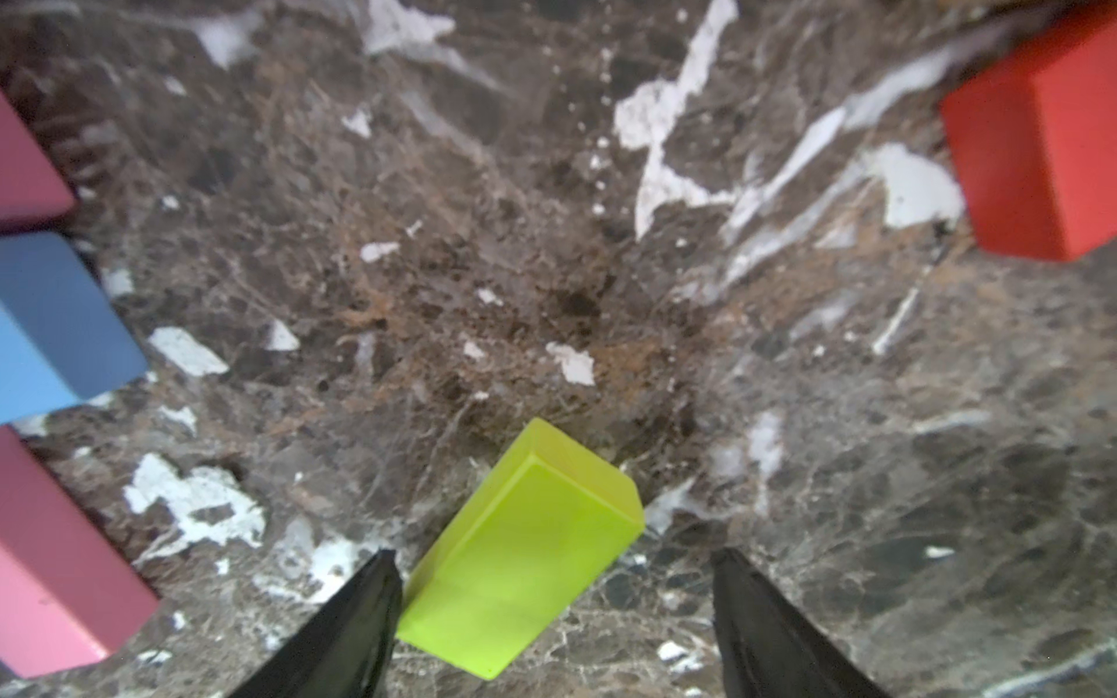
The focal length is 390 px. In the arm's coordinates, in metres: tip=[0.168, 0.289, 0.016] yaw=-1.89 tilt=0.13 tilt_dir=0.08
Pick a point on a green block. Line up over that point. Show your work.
Green block: at (519, 556)
Going straight down, the gripper lands at: (556, 573)
Offset right in the picture ≈ -0.007 m
Offset up in the picture ≈ 0.012 m
Picture right, in the arm's axes = (cos(yaw), sin(yaw)) = (cos(-1.89), sin(-1.89)) = (-0.314, -0.949)
Picture up, in the arm's axes = (-sin(yaw), cos(yaw)) = (0.949, -0.314)
Move = offset right * picture right + offset up * picture up = -0.007 * (-0.314, -0.949) + 0.012 * (0.949, -0.314) = (0.014, 0.003) m
New position = tip + move = (0.168, 0.289) + (0.014, 0.003) = (0.182, 0.292) m
Distance to move = sqrt(0.014^2 + 0.003^2) = 0.014 m
Lined up already (within 0.02 m)? 0.014 < 0.02, so yes
